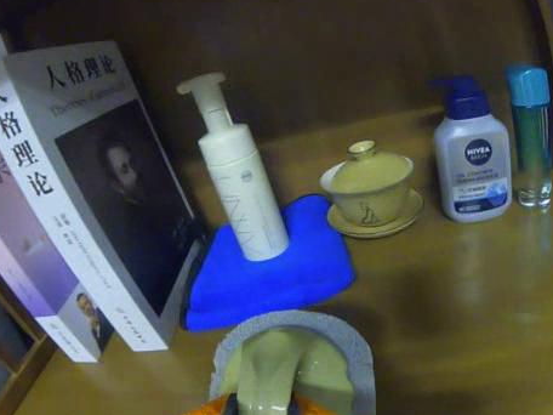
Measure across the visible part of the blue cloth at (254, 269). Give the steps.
Real span ≈ 13.0 cm
Edges: (190, 293), (343, 237)
Apparent span = √((343 − 190)² + (293 − 237)²) = 163 px
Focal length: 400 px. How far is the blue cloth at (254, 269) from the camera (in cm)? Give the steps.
Distance from the camera = focal length × real span / apparent span = 400 × 13.0 / 163 = 31.9 cm
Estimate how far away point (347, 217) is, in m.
0.332
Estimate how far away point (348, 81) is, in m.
0.338
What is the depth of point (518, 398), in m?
0.165
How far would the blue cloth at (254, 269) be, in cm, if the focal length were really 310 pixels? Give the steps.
Distance from the camera = focal length × real span / apparent span = 310 × 13.0 / 163 = 24.7 cm
